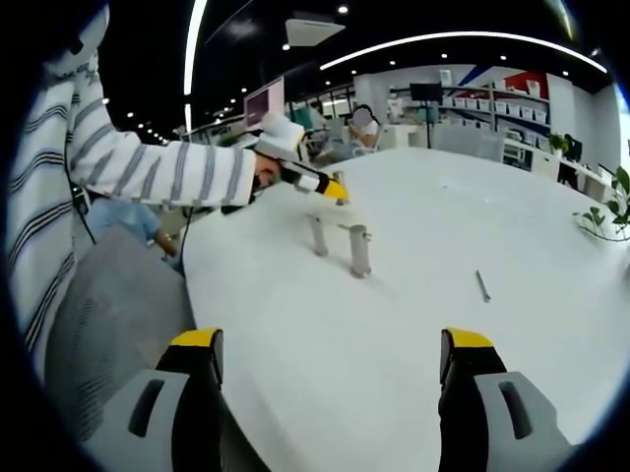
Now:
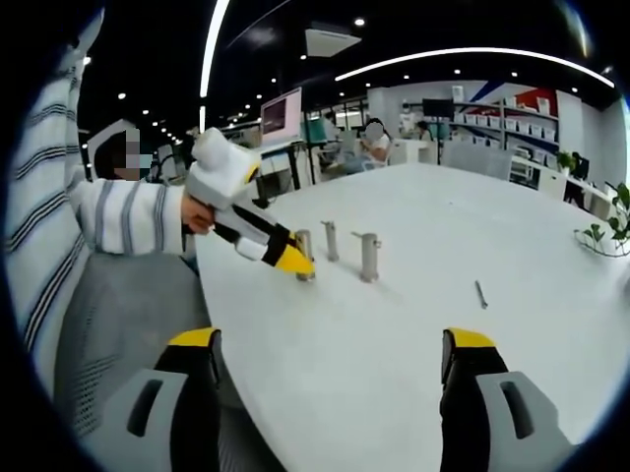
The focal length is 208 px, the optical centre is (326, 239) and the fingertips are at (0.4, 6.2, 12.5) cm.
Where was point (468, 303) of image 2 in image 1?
[468, 296]
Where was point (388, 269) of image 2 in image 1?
[380, 262]
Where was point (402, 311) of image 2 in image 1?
[397, 308]
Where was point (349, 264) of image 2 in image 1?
[339, 258]
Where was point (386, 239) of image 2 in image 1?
[376, 230]
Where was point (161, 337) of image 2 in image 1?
[154, 343]
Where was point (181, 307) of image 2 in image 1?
[168, 312]
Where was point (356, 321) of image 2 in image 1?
[349, 321]
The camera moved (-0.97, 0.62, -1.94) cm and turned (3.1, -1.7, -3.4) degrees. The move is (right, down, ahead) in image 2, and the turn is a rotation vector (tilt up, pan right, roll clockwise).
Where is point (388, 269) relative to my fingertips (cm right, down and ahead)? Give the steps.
Match in image 1: (380, 262)
Lens distortion: small
Without the rotation = (380, 262) rotated by (-3.1, 1.7, 3.4) degrees = (385, 277)
Shift in y = 277 − 269 = 8 px, too small to triangulate
Depth ≈ 28.7 cm
Right of the camera ≈ 8.9 cm
Down from the camera ≈ 4.4 cm
From the fingertips = (right, down, depth) − fingertips = (8.9, 4.4, 28.7) − (0.4, 6.2, 12.5) = (8.5, -1.8, 16.2) cm
Between the fingers? no
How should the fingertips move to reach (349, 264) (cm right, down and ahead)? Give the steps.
Match in image 1: (339, 258)
Lens distortion: small
Without the rotation = (339, 258) rotated by (-3.1, 1.7, 3.4) degrees = (344, 270)
Shift in y = 270 − 264 = 6 px, too small to triangulate
Depth ≈ 31.0 cm
Right of the camera ≈ 3.6 cm
Down from the camera ≈ 3.7 cm
From the fingertips = (right, down, depth) − fingertips = (3.6, 3.7, 31.0) − (0.4, 6.2, 12.5) = (3.2, -2.5, 18.5) cm
Between the fingers? no
